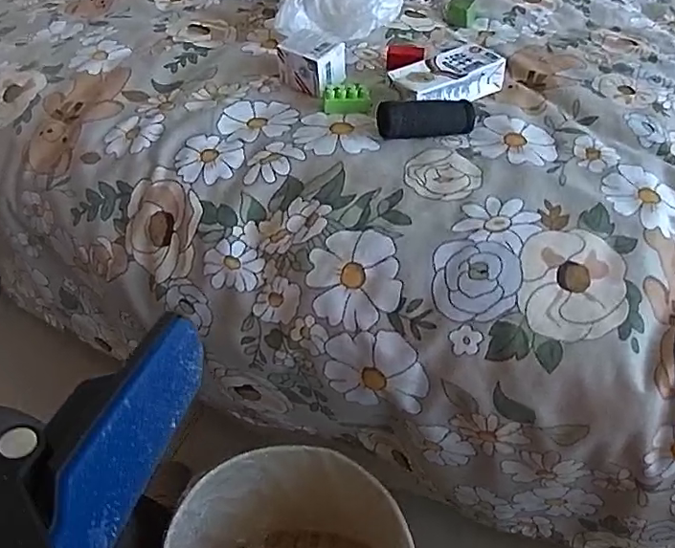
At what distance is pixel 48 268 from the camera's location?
60.8 cm

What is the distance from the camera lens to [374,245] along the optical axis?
1.427 ft

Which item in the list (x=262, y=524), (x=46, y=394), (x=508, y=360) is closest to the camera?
(x=508, y=360)

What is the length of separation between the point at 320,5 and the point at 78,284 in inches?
16.35

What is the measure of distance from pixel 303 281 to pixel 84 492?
0.36 metres

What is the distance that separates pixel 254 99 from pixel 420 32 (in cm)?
25.0

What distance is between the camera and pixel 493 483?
456 mm

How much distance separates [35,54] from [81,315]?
12.92 inches

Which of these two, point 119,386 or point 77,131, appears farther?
point 77,131

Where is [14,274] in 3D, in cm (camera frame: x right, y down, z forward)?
(-41.3, 2.0, 67.3)

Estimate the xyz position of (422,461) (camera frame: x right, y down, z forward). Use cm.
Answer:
(6.9, 16.6, 49.6)

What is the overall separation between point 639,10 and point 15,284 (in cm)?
96.1

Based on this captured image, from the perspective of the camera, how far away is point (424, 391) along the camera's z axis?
0.42 m

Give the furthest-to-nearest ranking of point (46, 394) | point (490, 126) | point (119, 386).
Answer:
point (46, 394) > point (490, 126) > point (119, 386)

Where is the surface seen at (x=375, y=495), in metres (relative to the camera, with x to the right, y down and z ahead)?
(0.032, 0.232, 0.582)

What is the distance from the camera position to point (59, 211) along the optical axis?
20.86 inches

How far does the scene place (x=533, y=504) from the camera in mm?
466

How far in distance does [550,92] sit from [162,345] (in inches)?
22.07

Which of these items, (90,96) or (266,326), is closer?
(266,326)

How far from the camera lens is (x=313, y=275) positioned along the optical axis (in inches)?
17.35

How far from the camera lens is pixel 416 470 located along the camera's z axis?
1.721ft

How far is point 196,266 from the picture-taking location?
0.48 meters

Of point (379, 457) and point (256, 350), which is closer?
point (256, 350)
